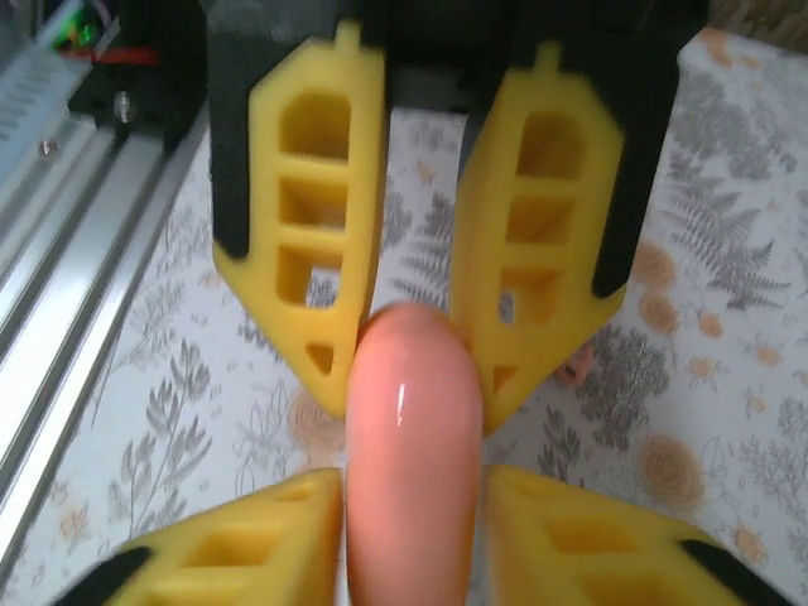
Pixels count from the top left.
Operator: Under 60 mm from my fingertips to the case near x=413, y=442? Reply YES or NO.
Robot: YES
